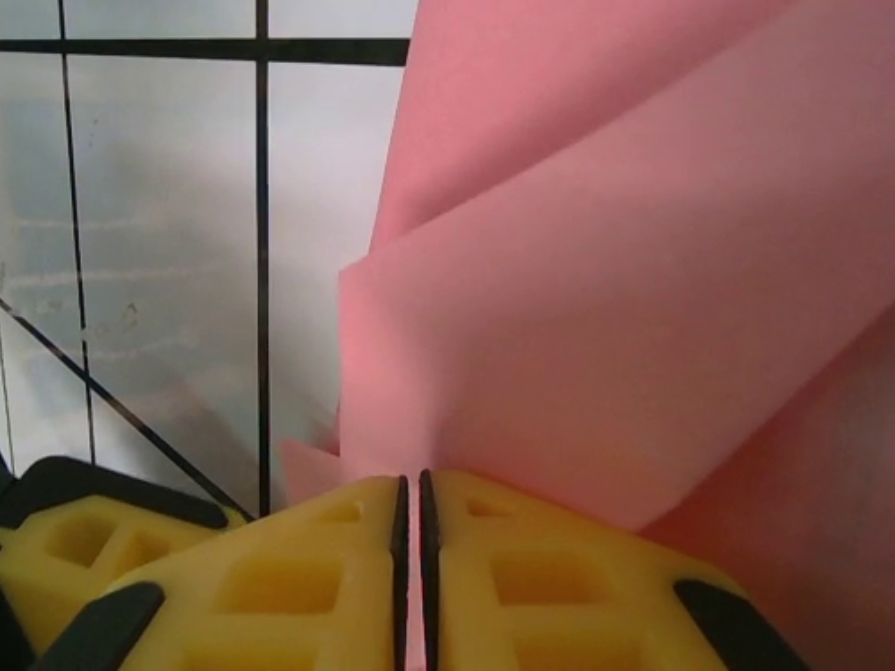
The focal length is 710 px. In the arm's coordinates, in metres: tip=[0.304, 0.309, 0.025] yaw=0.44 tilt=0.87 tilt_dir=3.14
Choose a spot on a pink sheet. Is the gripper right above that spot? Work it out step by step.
Pink sheet: pixel (681, 170)
Going straight down, the gripper lands at: (480, 479)
Gap right in the image ≈ 0.032 m
Gap up in the image ≈ 0.045 m
Image right, in the arm's axes = (cos(yaw), sin(yaw)) = (cos(0.44), sin(0.44)) = (0.905, 0.426)
Image up, in the arm's axes = (-sin(yaw), cos(yaw)) = (-0.426, 0.905)
Move = gap right × image right + gap up × image up = 0.032 × (0.905, 0.426) + 0.045 × (-0.426, 0.905) = (0.010, 0.054) m
Target = tip + move = (0.304, 0.309) + (0.010, 0.054) = (0.314, 0.363) m
Length of the move = √(0.010² + 0.054²) = 0.055 m
Lined up (within 0.02 m)? 0.055 ≥ 0.02, so no
